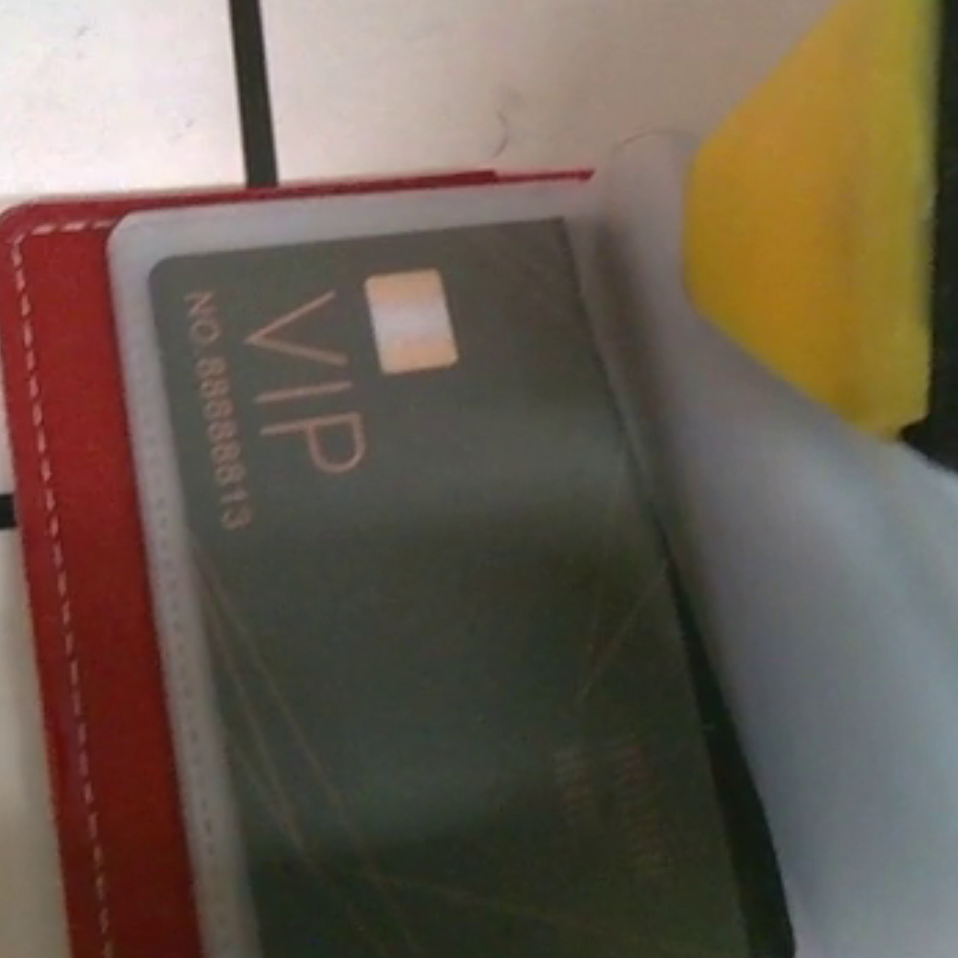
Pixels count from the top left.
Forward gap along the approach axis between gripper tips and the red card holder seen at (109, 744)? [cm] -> 1.2cm
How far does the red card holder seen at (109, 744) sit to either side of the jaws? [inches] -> 1.5in left
